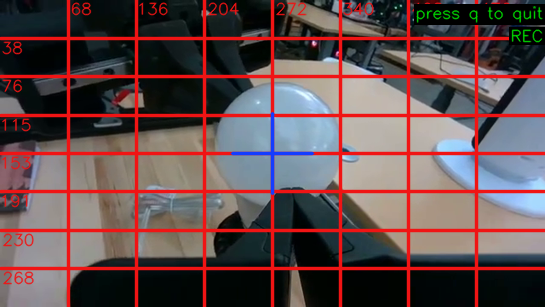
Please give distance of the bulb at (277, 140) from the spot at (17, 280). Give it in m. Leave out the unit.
0.36
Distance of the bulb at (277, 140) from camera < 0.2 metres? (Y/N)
Y.
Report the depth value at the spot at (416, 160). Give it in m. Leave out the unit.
0.70
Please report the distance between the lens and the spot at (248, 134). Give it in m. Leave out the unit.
0.13
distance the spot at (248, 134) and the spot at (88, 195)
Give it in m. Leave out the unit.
0.39
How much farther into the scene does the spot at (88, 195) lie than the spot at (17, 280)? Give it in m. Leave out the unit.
0.11
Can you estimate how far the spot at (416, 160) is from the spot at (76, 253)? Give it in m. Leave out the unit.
0.71
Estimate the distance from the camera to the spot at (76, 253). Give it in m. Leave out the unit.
0.34
